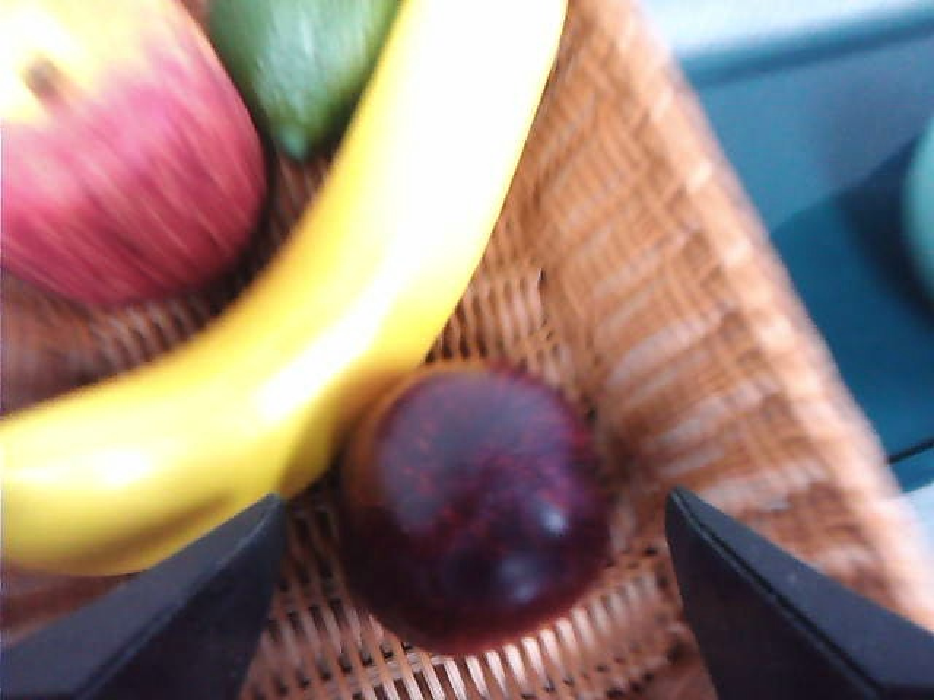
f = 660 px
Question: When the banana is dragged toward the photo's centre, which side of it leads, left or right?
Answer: Right.

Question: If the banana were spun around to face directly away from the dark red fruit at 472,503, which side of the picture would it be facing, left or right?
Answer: Left.

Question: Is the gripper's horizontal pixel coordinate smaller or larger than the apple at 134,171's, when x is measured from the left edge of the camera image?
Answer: Larger.

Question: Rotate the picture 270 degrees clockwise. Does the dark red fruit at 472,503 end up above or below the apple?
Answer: Above.

